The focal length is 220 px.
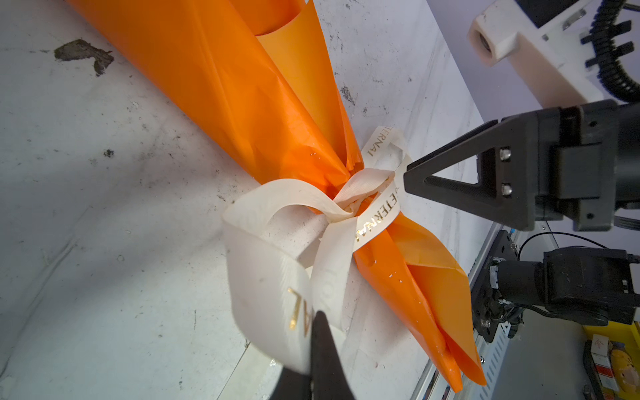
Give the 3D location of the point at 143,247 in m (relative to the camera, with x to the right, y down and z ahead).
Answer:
(-0.127, 0.035, 0.167)

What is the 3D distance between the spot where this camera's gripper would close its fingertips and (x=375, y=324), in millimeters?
198

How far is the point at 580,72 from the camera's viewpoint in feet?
0.426

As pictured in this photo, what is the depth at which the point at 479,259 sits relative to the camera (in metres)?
0.393

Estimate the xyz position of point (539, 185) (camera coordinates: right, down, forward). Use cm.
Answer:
(13.5, -0.7, 13.5)

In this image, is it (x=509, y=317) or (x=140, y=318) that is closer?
(x=140, y=318)

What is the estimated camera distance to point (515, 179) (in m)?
0.141

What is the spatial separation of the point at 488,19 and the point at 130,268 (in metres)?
0.293

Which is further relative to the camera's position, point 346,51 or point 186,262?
point 346,51

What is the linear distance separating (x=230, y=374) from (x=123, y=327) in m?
0.084

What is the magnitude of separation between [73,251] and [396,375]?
319mm

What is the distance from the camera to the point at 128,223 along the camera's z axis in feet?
0.542

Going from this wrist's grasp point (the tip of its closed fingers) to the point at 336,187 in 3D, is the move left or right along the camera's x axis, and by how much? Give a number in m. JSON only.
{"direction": "right", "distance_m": 0.021}

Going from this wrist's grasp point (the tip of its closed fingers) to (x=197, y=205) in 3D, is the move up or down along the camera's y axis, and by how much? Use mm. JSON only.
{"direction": "up", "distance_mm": 45}

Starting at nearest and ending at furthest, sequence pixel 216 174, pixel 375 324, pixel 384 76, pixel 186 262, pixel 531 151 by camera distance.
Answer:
pixel 531 151, pixel 186 262, pixel 216 174, pixel 375 324, pixel 384 76

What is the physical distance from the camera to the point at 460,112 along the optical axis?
45.4cm

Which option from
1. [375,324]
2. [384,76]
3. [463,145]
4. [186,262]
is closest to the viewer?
[463,145]

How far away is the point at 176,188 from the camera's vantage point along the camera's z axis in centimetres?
18.4

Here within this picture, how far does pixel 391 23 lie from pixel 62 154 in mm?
459

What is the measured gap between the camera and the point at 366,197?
0.205 m

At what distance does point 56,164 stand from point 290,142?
0.520 feet

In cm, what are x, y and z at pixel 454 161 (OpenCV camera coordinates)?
(10.1, -2.4, 16.3)

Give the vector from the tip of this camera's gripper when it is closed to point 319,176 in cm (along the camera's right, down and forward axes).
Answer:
(0.5, -6.8, 10.6)

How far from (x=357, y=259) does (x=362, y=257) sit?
0.49 inches

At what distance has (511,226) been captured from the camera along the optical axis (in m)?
0.147

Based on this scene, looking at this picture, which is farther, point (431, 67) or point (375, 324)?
point (431, 67)

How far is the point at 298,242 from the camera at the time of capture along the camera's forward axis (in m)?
0.229
